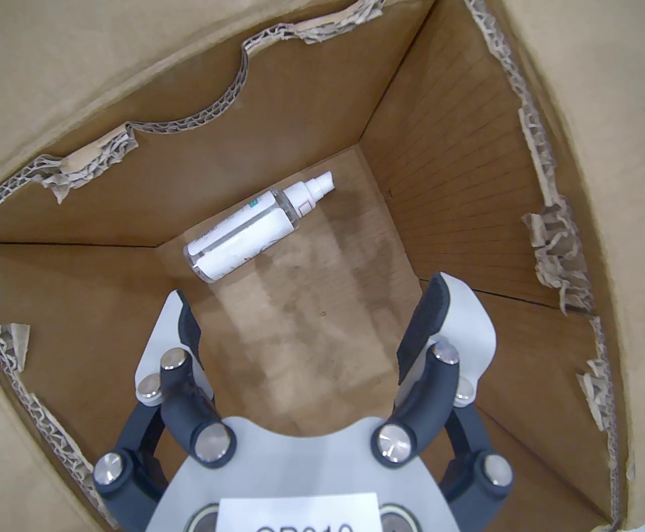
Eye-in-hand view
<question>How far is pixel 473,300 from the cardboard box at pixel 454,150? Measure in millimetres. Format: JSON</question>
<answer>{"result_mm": 92}</answer>
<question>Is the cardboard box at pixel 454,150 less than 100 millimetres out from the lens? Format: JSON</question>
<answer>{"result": false}</answer>
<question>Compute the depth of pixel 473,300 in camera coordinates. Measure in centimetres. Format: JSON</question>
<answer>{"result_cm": 8.7}</answer>
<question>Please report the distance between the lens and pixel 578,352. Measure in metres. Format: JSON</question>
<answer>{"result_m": 0.101}</answer>
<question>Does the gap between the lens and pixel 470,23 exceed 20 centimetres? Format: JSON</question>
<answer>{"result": false}</answer>
